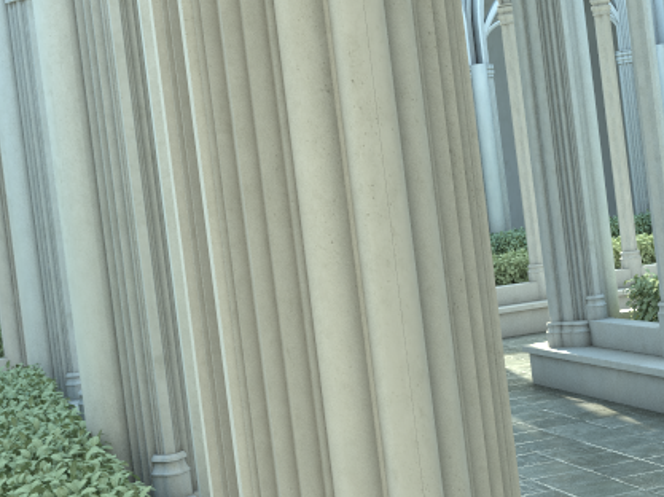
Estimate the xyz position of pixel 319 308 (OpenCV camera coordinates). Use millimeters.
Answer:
(-30, 137, 3239)

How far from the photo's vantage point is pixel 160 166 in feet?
18.1

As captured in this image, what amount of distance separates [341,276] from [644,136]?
841 centimetres

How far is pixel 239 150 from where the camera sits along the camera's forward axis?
3.29 meters

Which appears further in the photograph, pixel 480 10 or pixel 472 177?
pixel 480 10

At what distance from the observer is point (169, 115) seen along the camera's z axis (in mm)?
3730

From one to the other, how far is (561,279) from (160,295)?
6.50 metres

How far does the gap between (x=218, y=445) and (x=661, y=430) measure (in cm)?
700

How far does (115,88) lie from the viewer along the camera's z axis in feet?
22.4

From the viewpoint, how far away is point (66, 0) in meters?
6.93

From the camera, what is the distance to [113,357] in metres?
7.00

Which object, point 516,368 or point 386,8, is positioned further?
point 516,368

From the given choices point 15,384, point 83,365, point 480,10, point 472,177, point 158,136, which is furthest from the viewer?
point 480,10

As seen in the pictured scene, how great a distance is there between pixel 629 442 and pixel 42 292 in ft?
15.7

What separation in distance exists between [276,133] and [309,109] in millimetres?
119

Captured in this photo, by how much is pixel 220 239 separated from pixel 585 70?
32.4 ft

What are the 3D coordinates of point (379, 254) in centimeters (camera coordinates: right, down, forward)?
(11, 1, 316)

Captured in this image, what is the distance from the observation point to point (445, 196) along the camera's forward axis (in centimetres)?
339

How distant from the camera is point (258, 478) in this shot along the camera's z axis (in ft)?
11.0

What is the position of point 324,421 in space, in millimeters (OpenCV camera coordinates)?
(-19, 401, 3281)

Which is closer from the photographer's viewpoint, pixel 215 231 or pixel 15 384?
pixel 215 231

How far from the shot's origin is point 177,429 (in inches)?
273

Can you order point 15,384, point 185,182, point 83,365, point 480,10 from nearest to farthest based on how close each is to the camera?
point 185,182
point 83,365
point 15,384
point 480,10
